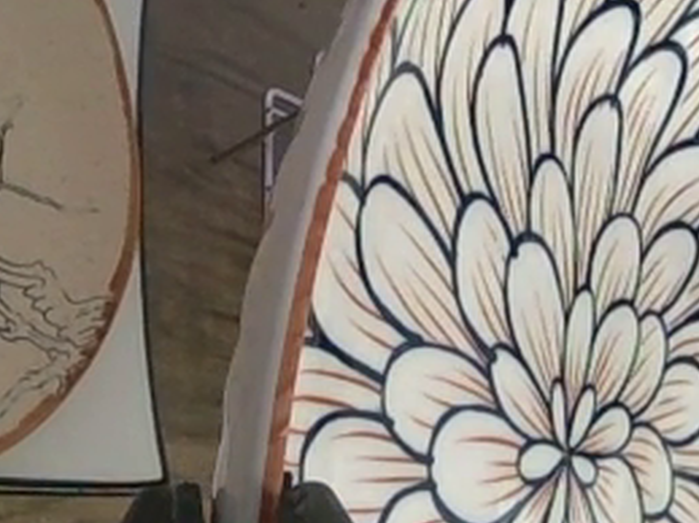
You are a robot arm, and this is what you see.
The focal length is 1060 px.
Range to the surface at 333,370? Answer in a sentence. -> Along the camera's viewing axis, the surface at 333,370 is 132 millimeters out.
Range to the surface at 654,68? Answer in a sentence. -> Along the camera's viewing axis, the surface at 654,68 is 193 millimeters out.
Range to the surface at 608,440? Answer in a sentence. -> Along the camera's viewing axis, the surface at 608,440 is 190 millimeters out.
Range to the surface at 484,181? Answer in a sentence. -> Along the camera's viewing axis, the surface at 484,181 is 158 millimeters out.
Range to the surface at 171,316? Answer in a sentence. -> Along the camera's viewing axis, the surface at 171,316 is 348 millimeters out.
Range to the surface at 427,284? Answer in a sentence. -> Along the camera's viewing axis, the surface at 427,284 is 147 millimeters out.
